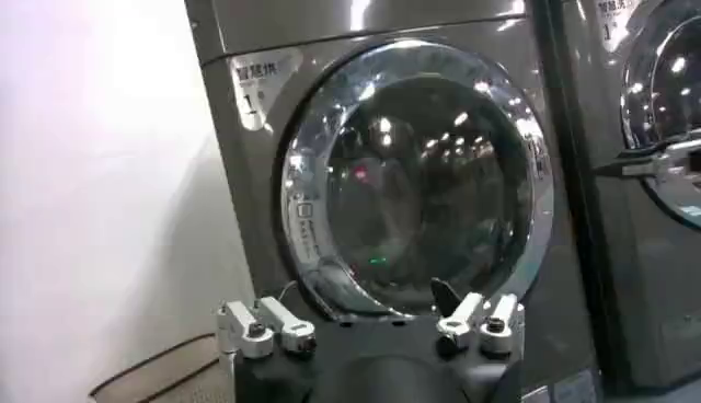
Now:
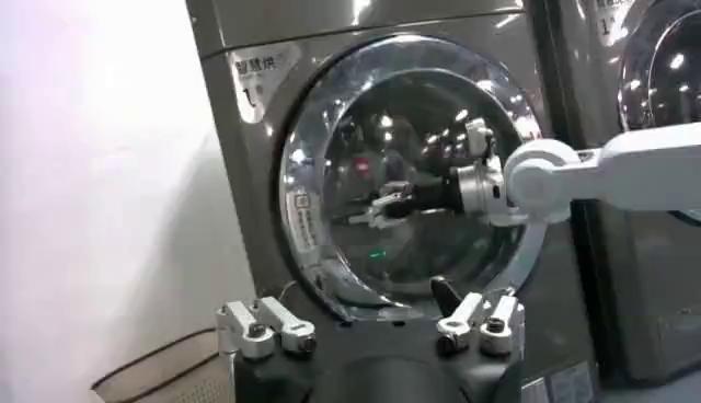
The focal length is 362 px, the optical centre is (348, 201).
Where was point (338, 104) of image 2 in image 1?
[339, 110]
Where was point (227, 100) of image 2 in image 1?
[227, 106]
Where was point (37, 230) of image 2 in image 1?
[36, 234]
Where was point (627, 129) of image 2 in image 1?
[628, 132]
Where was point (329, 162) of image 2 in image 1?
[331, 169]
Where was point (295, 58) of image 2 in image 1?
[296, 64]
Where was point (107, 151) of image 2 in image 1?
[107, 155]
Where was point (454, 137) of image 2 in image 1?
[453, 141]
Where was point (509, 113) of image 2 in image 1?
[509, 115]
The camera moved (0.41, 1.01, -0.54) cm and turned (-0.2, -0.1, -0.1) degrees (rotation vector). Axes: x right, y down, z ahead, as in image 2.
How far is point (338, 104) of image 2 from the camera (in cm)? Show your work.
In image 1: (339, 110)
Lens distortion: small
Without the rotation = (339, 110) rotated by (0.2, 0.1, 0.1) degrees = (340, 109)
Disparity in y = 109 − 104 = 5 px, too small to triangulate
Depth by eye ≈ 61.6 cm
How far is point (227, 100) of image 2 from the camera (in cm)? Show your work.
In image 1: (227, 106)
Lens distortion: small
Without the rotation = (227, 106) rotated by (0.2, 0.1, 0.1) degrees = (228, 104)
Disparity in y = 104 − 100 = 4 px, too small to triangulate
Depth by eye ≈ 60.2 cm
